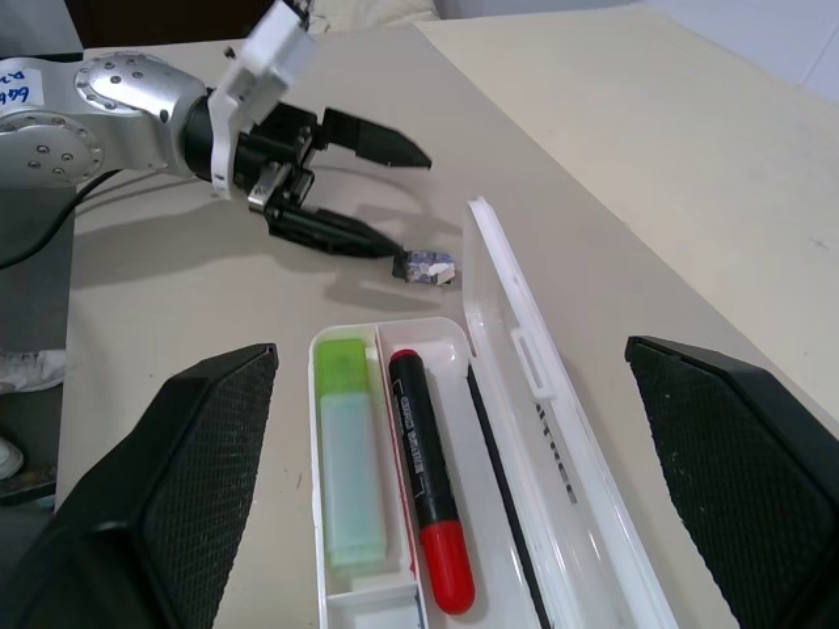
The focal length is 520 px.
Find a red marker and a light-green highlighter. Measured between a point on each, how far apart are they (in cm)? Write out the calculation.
Red marker: at (425, 477), depth ≈ 22.9 cm
Light-green highlighter: at (348, 452), depth ≈ 24.1 cm
Difference in the image plane ≈ 3.7 cm
Depth difference = 24.1 − 22.9 = 1.2 cm
Total distance = √(difference in the image plane² + depth difference²) = √(3.7² + 1.2²) = 3.9 cm
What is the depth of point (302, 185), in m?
0.30
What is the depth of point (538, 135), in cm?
45.1
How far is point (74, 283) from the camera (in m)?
0.30
